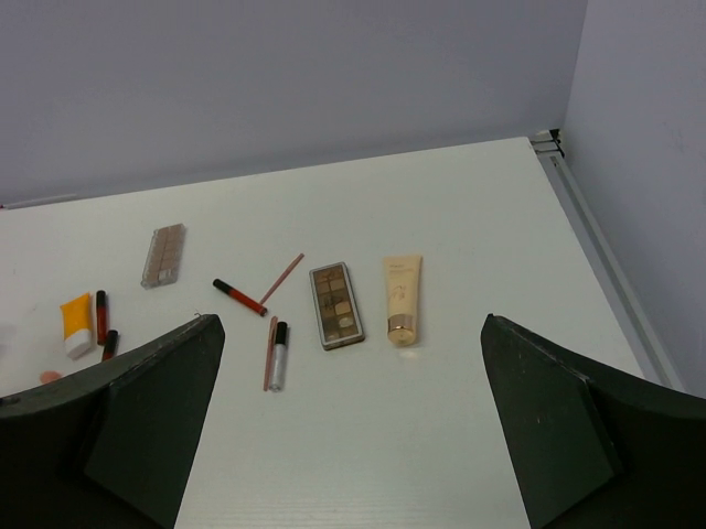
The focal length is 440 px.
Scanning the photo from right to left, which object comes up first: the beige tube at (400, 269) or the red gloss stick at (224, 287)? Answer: The beige tube.
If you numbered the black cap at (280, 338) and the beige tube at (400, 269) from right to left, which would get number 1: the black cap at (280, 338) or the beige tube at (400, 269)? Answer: The beige tube.
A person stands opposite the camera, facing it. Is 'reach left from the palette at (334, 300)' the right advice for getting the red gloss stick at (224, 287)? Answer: No.
